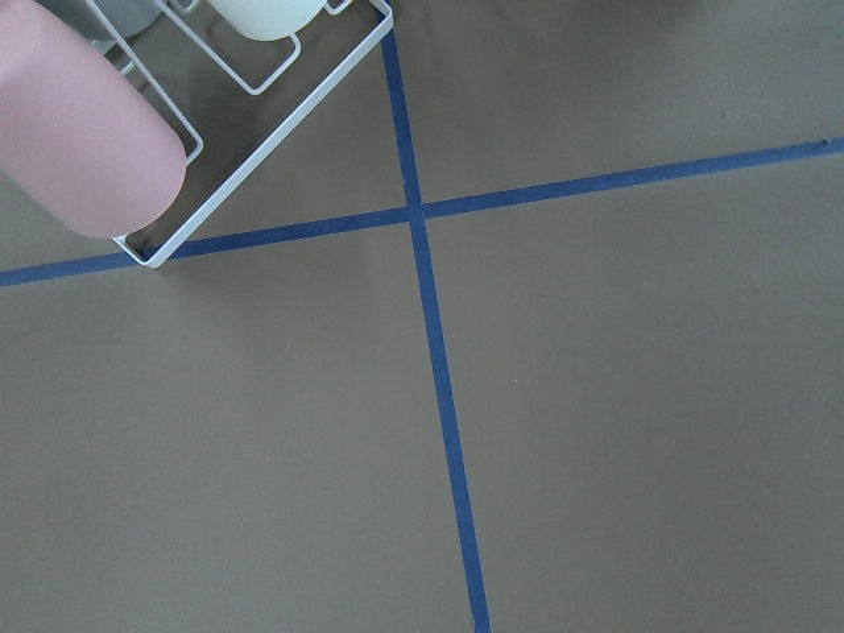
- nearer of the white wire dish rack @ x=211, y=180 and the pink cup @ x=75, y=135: The pink cup
